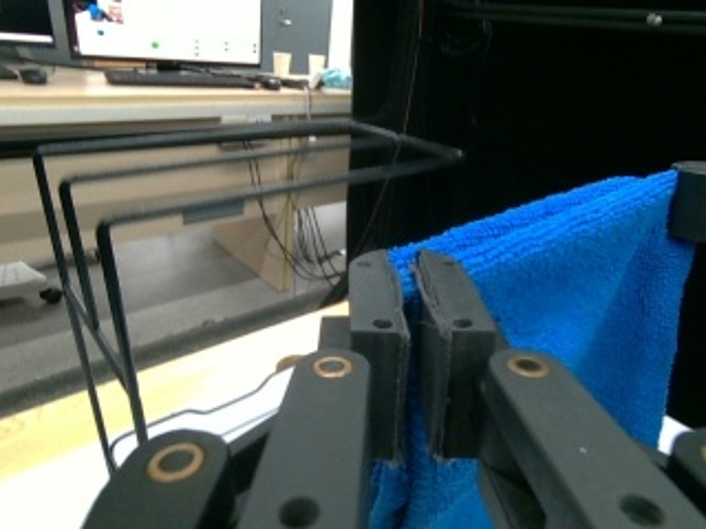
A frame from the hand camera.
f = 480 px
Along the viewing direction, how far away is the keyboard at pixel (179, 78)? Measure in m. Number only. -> 1.499
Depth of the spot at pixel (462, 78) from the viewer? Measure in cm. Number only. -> 142.6
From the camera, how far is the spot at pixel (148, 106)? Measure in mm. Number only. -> 1261
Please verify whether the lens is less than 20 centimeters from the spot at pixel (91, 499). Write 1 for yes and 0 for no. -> 0
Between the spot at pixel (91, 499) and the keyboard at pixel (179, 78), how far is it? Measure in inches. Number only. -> 55.9
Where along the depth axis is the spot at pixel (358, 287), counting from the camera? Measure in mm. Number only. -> 93
